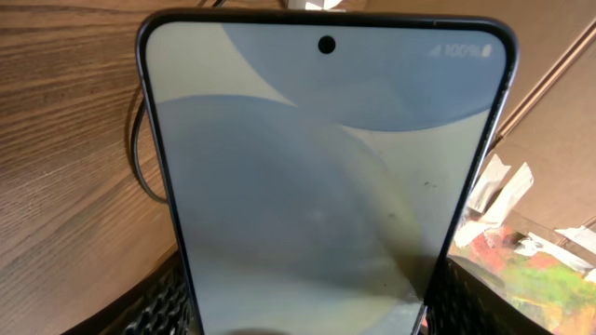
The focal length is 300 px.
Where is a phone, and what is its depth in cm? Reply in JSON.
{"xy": [323, 111], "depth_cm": 6.4}
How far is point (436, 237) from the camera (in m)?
0.080
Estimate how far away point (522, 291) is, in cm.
96.3
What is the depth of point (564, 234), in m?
0.812
